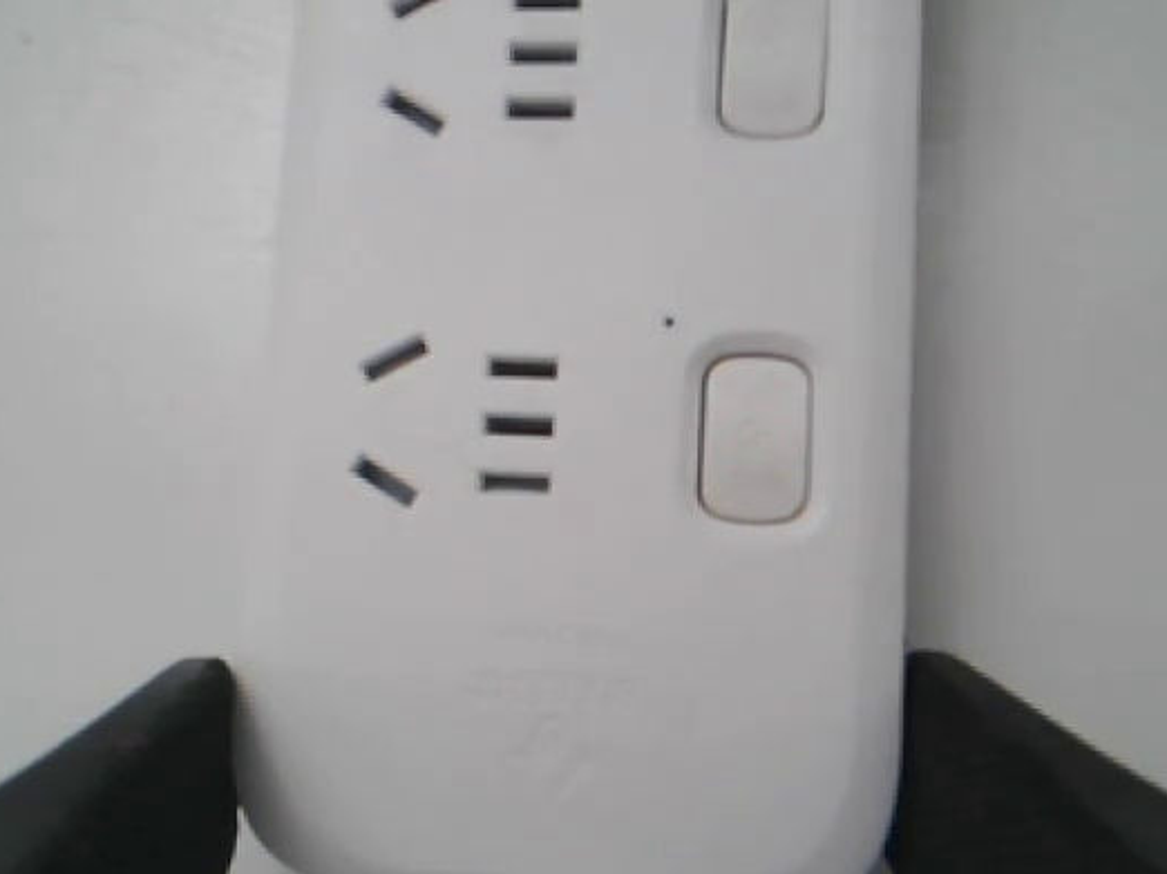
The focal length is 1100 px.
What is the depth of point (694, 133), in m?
0.119
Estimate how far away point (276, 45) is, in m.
0.154
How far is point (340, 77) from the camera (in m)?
0.126
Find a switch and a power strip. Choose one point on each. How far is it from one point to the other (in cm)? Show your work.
Switch: pixel (774, 39), depth ≈ 12.0 cm
Power strip: pixel (571, 649), depth ≈ 11.1 cm
Offset across the image ≈ 6.9 cm
Depth offset = 12.0 − 11.1 = 0.9 cm
Distance = √(offset across the image² + depth offset²) = √(6.9² + 0.9²) = 7.0 cm
